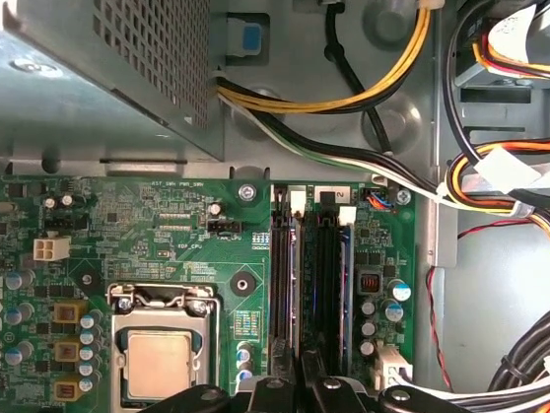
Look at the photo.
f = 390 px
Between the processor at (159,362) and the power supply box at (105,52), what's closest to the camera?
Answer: The power supply box is the nearer one.
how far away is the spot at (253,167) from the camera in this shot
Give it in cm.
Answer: The depth is 19.2 cm.
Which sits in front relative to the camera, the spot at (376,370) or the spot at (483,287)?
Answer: That's the spot at (376,370).
